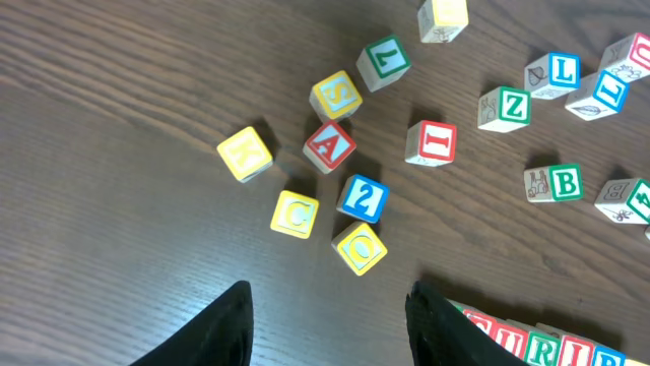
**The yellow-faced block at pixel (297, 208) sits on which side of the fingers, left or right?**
left

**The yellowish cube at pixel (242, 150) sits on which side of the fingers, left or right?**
left

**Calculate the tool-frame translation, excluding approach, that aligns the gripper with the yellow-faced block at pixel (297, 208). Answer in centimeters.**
left 2.2cm, down 5.3cm

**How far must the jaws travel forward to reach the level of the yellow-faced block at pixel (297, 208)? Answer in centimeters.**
14.1cm

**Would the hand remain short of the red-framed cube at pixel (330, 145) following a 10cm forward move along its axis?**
yes

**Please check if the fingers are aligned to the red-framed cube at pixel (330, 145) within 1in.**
yes

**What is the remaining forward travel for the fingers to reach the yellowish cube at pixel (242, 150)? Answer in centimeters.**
15.7cm

